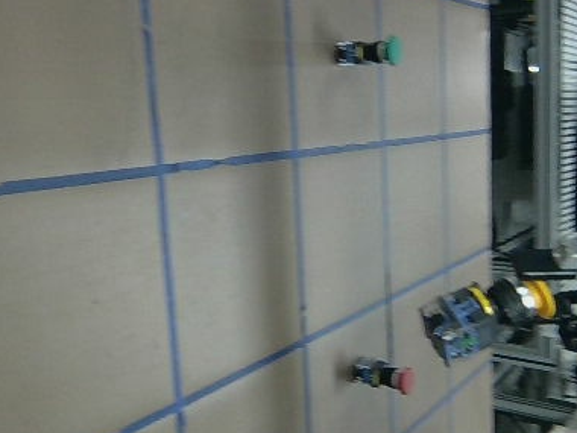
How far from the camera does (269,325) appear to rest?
843mm

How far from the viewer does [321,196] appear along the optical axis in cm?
92.6

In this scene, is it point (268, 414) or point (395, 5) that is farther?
point (395, 5)

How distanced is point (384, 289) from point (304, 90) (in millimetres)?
364

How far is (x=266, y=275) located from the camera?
833mm

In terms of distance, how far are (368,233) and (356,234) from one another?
0.121 ft

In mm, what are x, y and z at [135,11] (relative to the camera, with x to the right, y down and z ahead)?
(-139, -187, 640)

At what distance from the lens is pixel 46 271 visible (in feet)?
1.870

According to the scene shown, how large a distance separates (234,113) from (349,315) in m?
0.379

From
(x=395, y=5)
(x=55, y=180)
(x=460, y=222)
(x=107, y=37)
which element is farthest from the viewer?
(x=460, y=222)

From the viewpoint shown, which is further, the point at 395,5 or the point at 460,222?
the point at 460,222

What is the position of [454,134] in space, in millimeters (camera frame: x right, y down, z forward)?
(298, -147, 1295)

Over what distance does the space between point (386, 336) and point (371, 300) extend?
0.082 metres

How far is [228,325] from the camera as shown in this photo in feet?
2.546

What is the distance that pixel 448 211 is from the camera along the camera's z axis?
51.05 inches

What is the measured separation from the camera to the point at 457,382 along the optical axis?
4.504 feet

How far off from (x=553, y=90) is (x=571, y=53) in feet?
0.456

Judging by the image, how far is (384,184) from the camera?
3.534 feet

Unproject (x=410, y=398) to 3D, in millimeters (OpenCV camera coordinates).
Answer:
(204, 306, 1190)

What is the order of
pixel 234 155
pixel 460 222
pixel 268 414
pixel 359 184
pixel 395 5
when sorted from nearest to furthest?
pixel 234 155, pixel 268 414, pixel 359 184, pixel 395 5, pixel 460 222

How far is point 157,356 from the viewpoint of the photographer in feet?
2.248

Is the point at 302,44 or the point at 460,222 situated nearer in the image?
the point at 302,44

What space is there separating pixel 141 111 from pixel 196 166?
0.092 metres
